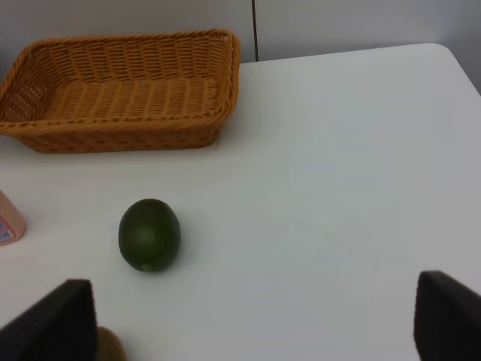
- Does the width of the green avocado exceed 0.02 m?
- Yes.
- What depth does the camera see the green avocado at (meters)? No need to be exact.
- Close to 0.41 m.
